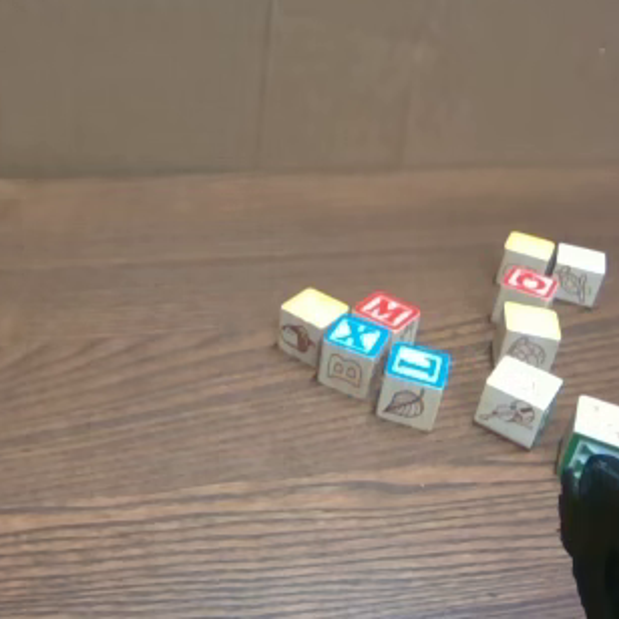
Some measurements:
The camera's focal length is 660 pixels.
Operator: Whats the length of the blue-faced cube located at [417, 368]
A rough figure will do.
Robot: 4 centimetres
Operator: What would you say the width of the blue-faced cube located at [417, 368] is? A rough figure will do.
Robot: 3 centimetres
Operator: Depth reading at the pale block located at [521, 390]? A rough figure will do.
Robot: 33 centimetres
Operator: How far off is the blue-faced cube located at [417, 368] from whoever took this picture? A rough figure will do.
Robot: 34 centimetres
